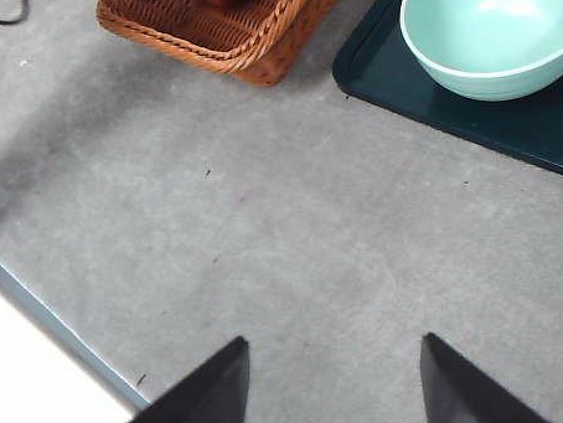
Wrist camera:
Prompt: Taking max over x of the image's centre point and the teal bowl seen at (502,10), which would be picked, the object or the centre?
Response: The object

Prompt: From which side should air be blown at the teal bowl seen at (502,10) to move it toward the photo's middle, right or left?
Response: Right

